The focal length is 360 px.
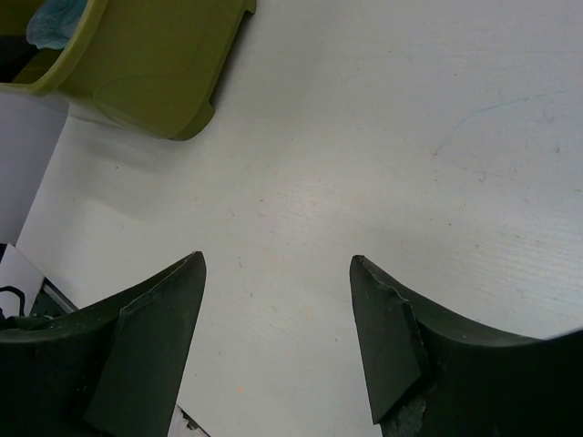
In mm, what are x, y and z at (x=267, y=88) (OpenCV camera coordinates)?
(-27, -151, 397)

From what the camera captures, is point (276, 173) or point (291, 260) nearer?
point (291, 260)

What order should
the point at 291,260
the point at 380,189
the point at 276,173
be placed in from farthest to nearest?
the point at 276,173 > the point at 291,260 > the point at 380,189

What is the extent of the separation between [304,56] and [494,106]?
7.90 inches

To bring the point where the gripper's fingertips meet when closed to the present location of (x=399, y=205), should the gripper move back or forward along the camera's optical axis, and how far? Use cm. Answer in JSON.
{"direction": "forward", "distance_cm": 13.3}

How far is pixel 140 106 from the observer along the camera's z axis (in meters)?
0.366

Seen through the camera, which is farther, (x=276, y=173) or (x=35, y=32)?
(x=35, y=32)

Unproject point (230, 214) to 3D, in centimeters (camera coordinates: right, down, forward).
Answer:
(-6.6, -1.0, 38.2)

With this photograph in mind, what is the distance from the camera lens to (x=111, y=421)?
0.250 ft

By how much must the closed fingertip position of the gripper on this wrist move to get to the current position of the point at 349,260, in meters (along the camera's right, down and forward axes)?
(0.054, 0.014, 0.145)

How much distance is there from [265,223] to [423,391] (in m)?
0.290

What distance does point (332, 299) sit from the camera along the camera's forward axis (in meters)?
0.295

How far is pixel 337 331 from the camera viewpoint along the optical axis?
0.937ft

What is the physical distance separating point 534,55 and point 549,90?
0.031 meters

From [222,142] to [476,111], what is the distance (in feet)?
0.874

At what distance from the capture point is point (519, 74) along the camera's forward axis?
0.841ft

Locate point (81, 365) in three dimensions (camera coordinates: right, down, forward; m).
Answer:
(-0.038, 0.025, 0.063)

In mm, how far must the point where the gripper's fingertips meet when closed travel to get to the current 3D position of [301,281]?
170

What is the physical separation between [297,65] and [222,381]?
330 millimetres

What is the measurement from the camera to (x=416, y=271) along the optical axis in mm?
263

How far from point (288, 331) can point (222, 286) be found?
0.299ft

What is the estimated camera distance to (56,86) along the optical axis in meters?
0.306

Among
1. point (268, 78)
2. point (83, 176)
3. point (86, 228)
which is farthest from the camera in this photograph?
point (83, 176)

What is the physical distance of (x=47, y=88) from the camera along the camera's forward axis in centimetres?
30.5

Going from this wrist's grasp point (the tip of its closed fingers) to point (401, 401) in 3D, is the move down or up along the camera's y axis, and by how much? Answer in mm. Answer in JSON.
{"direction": "down", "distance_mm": 24}

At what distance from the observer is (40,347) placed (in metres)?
0.053
